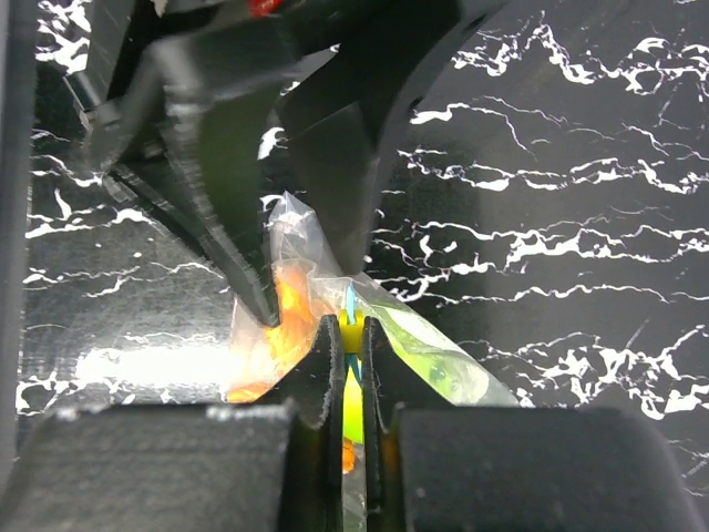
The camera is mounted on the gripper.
1. Estimate the camera's range to the surface at column 445, row 40. I need it in cm. Return JSON.
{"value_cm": 10.7}
2. nearer the camera? the surface at column 691, row 113 or the surface at column 10, row 194
Return JSON.
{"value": "surface at column 10, row 194"}
3. Depth reading at the surface at column 230, row 237 (cm)? Return JSON.
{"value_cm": 12.3}
4. Depth to the surface at column 38, row 238, please. I need it in cm. Return JSON.
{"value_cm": 32.4}
5. Please give distance of the surface at column 230, row 237 from the surface at column 445, row 40. I need it in cm. Return JSON.
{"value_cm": 7.7}
